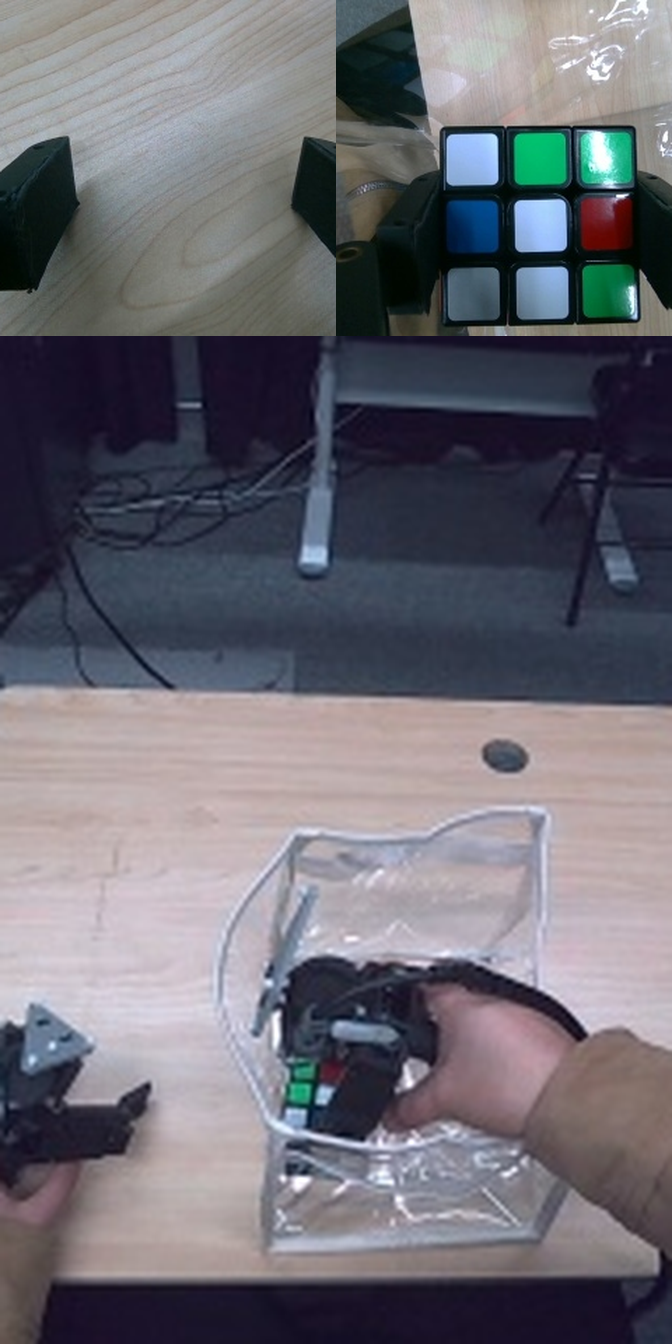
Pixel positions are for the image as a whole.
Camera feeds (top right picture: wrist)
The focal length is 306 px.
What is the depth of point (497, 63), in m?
0.218
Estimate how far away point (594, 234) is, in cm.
8.9
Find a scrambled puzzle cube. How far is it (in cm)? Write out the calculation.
Position in the image: (539, 224)
Edge pixels: (444, 227), (633, 224)
Size in the image = √((633 - 444)² + (227 - 224)²) = 189 px
True size ≈ 5.5 cm
Depth = focal length · true size / size in the image = 306 · 5.5 / 189 = 8.9 cm
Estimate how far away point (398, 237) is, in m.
0.067
